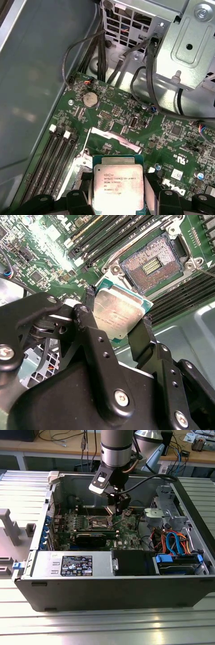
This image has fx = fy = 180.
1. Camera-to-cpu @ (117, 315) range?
14.5 cm
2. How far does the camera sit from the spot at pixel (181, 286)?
22.3 cm
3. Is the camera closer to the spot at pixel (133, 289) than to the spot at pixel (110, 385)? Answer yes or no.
no
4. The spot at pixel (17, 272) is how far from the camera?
21.4 cm
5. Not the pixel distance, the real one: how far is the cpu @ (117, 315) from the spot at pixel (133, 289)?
8.9 cm
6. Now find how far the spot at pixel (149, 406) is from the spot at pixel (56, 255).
18.6 cm
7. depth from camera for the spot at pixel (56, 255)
20.2 cm
